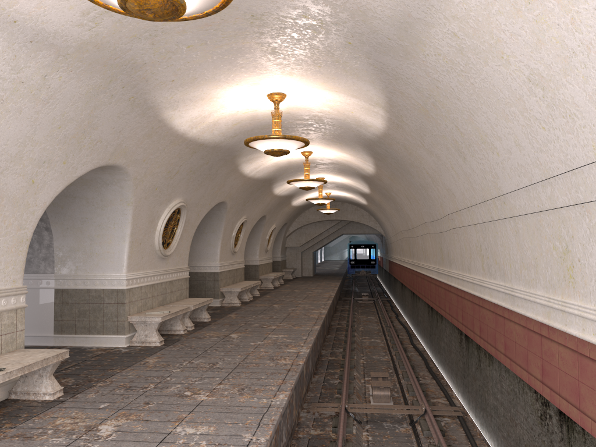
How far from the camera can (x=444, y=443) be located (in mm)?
6464

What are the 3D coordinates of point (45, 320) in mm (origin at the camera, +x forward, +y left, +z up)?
(8914, 4357, -1674)

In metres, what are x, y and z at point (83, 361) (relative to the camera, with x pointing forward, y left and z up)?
(7.64, 3.18, -2.04)

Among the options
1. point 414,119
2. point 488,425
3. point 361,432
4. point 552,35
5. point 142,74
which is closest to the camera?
point 552,35

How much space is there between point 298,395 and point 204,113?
14.4 ft

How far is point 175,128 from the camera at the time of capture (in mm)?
7909

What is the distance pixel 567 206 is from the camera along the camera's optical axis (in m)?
3.83

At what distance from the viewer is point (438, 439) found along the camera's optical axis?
269 inches

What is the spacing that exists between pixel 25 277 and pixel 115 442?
562 centimetres

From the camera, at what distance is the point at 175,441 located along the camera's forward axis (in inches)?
175

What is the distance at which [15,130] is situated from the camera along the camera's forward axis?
17.0 feet

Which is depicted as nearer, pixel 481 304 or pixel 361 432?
pixel 481 304

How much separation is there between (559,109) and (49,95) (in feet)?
15.2

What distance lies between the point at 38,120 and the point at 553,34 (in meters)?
4.81

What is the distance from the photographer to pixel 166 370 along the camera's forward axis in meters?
7.03

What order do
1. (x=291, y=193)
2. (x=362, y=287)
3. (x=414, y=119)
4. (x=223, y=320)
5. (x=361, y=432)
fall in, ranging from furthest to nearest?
1. (x=362, y=287)
2. (x=291, y=193)
3. (x=223, y=320)
4. (x=361, y=432)
5. (x=414, y=119)

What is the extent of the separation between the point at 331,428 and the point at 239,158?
608 cm

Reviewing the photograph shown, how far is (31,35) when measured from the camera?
442 cm

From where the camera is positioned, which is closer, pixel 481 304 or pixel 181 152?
pixel 481 304

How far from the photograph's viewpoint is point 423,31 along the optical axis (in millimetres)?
4259

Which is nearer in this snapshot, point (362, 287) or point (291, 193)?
point (291, 193)

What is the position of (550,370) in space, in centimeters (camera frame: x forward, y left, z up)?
(451, -221, -128)

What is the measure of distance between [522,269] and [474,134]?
143cm
